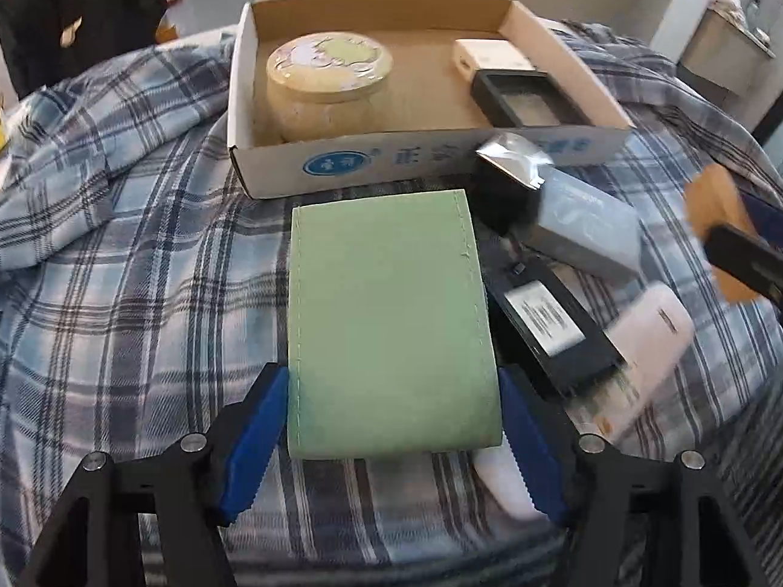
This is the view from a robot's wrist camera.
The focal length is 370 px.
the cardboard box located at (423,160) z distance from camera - 18.2 cm
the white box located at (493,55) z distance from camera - 23.8 cm
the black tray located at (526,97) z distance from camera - 24.3 cm
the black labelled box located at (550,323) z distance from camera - 13.4 cm
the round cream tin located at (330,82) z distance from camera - 16.0 cm
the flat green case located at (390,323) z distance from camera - 12.0 cm
